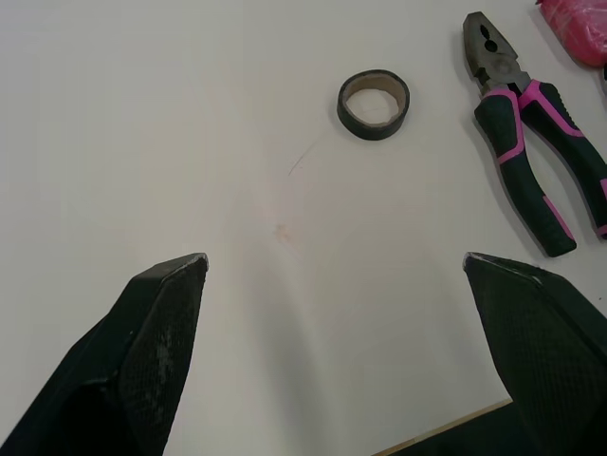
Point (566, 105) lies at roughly 22.4 cm from the camera.
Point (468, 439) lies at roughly 17.3 cm from the camera.
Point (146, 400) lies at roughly 6.4 cm from the camera.
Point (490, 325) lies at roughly 9.0 cm from the camera.
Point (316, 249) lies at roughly 20.4 cm from the camera.
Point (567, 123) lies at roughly 20.1 cm from the camera.
